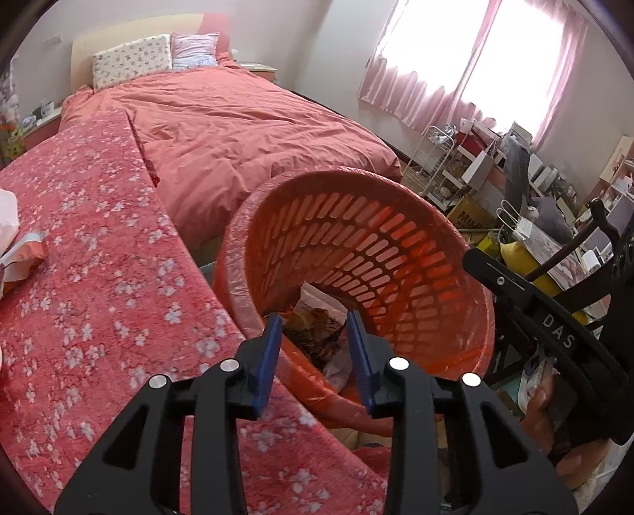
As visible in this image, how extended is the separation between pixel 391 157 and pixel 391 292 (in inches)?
36.16

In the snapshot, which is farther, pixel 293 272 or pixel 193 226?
pixel 193 226

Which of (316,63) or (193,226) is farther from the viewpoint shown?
(316,63)

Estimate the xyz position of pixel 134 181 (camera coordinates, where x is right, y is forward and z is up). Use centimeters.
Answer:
(-16.4, 16.8, 6.9)

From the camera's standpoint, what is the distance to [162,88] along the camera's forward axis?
0.993m

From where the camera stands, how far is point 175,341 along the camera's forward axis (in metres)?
0.109

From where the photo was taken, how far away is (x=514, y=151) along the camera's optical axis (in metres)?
0.807

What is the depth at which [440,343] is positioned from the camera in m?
0.254

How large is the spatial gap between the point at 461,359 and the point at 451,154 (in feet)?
6.194

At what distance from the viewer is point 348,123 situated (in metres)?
1.095

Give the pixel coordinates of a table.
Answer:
(99, 277)

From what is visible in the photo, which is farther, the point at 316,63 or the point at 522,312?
the point at 316,63

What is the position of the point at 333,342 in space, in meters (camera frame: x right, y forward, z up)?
(0.029, 0.385, -0.138)

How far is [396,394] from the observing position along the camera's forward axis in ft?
0.214

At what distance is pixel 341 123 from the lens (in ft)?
3.480

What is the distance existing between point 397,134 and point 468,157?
925 millimetres

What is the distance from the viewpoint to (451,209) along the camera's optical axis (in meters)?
1.750

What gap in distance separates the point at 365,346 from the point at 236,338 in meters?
0.072
